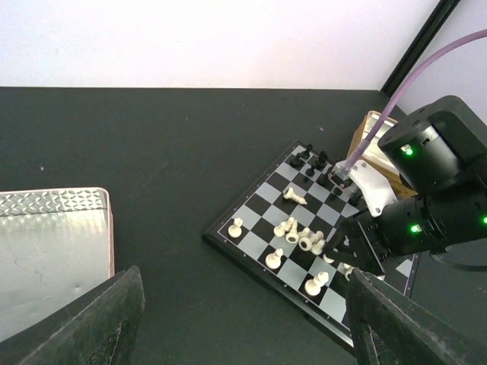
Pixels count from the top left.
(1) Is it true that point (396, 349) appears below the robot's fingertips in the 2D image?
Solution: yes
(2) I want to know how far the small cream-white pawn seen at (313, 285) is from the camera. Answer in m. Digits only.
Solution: 0.371
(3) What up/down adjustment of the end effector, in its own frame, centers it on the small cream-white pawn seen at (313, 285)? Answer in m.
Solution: down by 0.203
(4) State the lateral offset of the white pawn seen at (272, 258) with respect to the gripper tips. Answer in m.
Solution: right by 0.032
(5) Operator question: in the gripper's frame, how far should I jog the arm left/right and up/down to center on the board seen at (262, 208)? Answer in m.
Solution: right by 0.021, down by 0.153
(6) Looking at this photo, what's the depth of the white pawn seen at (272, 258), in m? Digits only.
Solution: 0.383
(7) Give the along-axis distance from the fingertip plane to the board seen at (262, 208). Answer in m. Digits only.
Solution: 0.312
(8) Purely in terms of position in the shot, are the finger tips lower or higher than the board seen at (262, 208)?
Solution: lower
